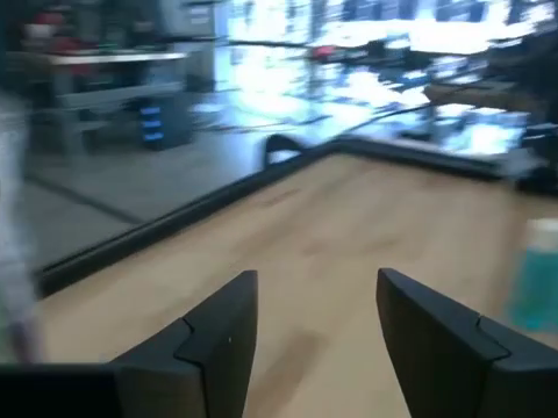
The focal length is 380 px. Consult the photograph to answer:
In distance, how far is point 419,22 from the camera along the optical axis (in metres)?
4.078

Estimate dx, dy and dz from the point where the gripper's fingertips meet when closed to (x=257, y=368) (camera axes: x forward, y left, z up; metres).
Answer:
(0.154, 0.028, -0.092)

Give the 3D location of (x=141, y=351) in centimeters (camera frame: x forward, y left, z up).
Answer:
(6.2, 2.3, -2.4)

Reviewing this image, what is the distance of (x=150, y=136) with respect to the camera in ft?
12.108

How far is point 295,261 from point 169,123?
3.560 m

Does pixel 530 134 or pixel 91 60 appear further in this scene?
pixel 91 60

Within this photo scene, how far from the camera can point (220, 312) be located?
0.252 ft

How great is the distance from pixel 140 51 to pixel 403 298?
13.121 feet

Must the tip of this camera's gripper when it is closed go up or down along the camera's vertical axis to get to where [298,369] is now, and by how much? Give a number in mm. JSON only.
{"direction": "down", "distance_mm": 93}

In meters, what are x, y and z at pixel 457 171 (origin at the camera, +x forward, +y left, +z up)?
(0.640, -0.308, 0.065)

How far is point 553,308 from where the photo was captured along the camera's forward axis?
0.964 feet

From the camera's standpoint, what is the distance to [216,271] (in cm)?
36.9

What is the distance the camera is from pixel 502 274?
0.370 meters

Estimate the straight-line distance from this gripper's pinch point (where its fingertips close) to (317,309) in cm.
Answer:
22.3

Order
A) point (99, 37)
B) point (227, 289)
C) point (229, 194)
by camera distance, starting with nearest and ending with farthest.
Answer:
point (227, 289)
point (229, 194)
point (99, 37)

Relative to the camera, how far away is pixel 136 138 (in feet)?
13.138

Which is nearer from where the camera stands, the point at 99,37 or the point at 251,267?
the point at 251,267

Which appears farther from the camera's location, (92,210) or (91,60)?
(91,60)

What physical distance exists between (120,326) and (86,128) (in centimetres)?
365.2

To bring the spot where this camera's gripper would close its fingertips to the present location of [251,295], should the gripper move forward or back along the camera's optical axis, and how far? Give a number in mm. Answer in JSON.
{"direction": "back", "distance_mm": 19}

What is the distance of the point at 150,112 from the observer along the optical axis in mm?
3584

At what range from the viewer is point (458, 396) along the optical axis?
0.215ft

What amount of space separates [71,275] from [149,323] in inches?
4.04

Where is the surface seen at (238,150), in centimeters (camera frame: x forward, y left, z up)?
(377.2, 39.9, 58.4)

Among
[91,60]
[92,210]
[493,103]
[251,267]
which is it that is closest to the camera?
[251,267]

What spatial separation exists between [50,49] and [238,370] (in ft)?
12.741

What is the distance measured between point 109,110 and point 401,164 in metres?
3.629
